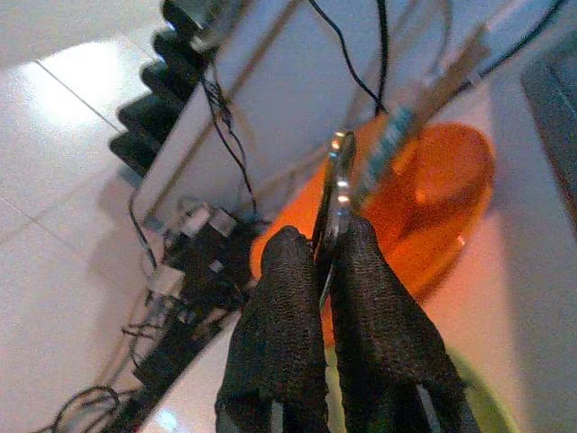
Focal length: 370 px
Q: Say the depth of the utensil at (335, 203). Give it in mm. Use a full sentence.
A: The utensil at (335, 203) is at a depth of 86 mm.
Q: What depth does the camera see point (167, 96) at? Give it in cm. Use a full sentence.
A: The camera sees point (167, 96) at a depth of 56.9 cm.
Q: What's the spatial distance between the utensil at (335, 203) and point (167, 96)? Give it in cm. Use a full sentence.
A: In the real scene, the utensil at (335, 203) and point (167, 96) are separated by 55.7 cm, point to point.
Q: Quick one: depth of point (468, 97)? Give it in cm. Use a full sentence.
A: The z-distance from the camera to point (468, 97) is 34.3 cm.
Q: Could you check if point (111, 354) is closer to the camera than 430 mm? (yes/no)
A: no
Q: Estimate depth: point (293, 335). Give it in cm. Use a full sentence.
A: Seen from the camera, point (293, 335) lies at a depth of 6.2 cm.
